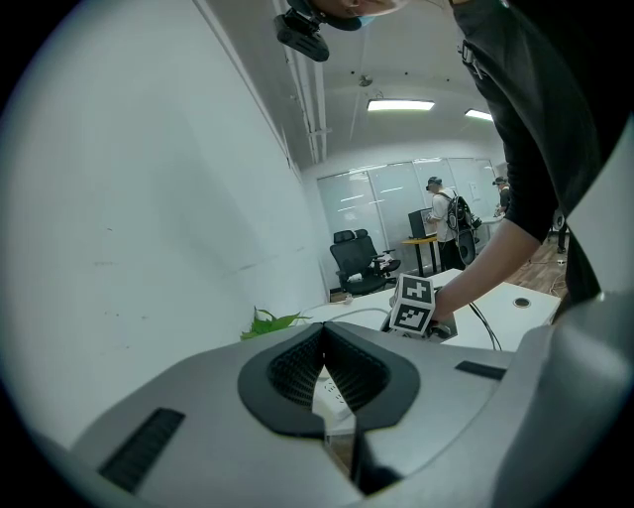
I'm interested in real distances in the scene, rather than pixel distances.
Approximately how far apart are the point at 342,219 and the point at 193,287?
2.863m

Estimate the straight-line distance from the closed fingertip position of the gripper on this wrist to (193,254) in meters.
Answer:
0.286

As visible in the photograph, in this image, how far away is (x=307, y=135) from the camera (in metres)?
1.853

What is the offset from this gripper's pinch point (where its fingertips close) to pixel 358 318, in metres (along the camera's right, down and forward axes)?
(0.149, 0.214, 0.448)

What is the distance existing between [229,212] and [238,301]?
0.248m

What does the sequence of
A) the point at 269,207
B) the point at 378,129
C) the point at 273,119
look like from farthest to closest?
the point at 378,129
the point at 273,119
the point at 269,207

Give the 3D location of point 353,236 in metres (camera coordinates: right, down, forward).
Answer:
(0.537, -0.245, 2.301)

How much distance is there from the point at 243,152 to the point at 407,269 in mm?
3347

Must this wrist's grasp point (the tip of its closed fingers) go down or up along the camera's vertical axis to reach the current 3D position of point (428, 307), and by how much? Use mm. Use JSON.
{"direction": "down", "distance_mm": 36}

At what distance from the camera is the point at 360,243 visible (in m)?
2.419

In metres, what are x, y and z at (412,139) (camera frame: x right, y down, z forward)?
(2.114, -2.550, 2.566)

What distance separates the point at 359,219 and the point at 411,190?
4.379 feet

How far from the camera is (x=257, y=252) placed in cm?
50.6

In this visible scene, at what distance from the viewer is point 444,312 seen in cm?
22.8

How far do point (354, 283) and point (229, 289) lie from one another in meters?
1.821

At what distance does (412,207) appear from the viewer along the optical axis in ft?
9.121

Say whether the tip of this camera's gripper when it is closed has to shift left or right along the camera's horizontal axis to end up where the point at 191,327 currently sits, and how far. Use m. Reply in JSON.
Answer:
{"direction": "left", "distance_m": 0.222}

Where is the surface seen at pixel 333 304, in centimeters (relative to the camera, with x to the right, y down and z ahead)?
(7.6, 27.3, 75.9)

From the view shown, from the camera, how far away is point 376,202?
2.831 meters

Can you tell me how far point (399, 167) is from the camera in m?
2.704

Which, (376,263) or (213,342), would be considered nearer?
(213,342)

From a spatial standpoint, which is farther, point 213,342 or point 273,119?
point 273,119

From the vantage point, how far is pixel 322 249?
9.578 ft

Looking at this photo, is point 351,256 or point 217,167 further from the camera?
point 351,256

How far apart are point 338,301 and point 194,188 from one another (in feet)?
8.373

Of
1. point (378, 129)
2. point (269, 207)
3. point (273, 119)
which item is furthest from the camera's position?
point (378, 129)

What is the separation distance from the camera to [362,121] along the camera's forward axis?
241.5 centimetres
